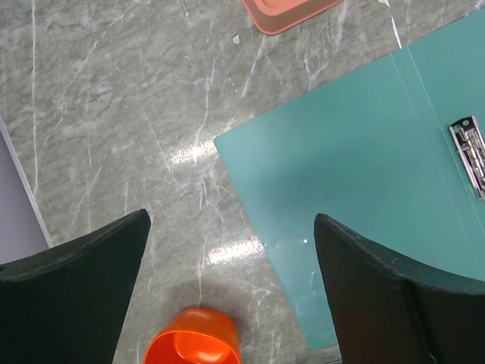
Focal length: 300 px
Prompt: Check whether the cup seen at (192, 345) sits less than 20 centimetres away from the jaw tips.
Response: Nope

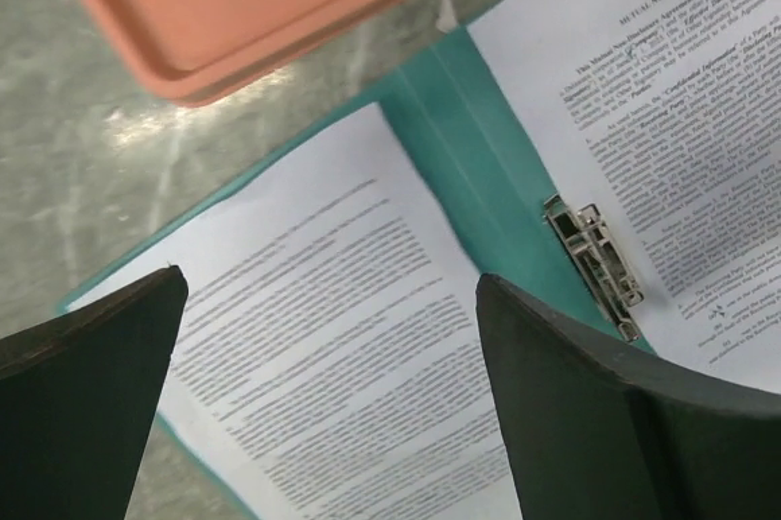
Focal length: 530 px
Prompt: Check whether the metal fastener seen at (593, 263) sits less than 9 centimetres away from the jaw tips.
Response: Nope

